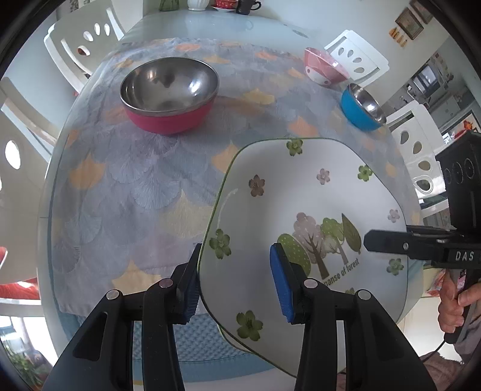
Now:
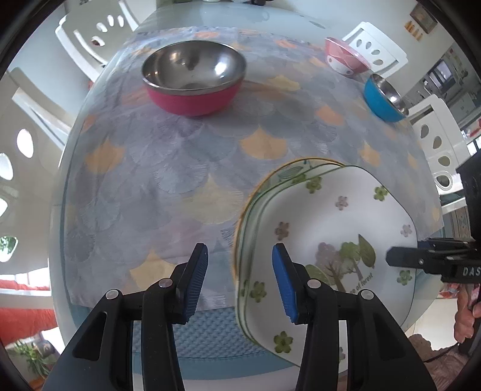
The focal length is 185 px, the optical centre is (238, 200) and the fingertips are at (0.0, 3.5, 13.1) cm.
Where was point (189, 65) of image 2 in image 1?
[166, 83]
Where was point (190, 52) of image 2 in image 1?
[166, 70]
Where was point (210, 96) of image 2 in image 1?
[182, 116]
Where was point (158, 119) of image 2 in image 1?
[136, 136]
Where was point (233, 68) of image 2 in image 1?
[207, 86]
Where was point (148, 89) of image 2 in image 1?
[126, 109]
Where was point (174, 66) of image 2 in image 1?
[150, 84]
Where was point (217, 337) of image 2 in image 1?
[194, 342]
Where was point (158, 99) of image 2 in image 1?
[134, 119]
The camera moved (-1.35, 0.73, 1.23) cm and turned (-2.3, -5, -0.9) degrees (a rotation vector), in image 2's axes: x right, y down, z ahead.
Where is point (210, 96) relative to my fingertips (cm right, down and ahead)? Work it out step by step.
Match in image 1: (182, 116)
Lens distortion: too large to triangulate
Estimated depth ≈ 15.2 cm
Right of the camera ≈ -2.6 cm
Down from the camera ≈ -9.8 cm
From the fingertips = (right, down, depth) − fingertips = (-2.6, -9.8, 15.2) − (0.0, 3.5, 13.1) = (-2.6, -13.3, 2.1) cm
Between the fingers? no
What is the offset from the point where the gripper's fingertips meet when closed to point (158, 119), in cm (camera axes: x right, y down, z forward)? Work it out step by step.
Match in image 1: (136, 136)
Lens distortion: too large to triangulate
Estimated depth ≈ 19.1 cm
Right of the camera ≈ -9.6 cm
Down from the camera ≈ -9.8 cm
From the fingertips = (right, down, depth) − fingertips = (-9.6, -9.8, 19.1) − (0.0, 3.5, 13.1) = (-9.6, -13.3, 6.0) cm
Between the fingers? no
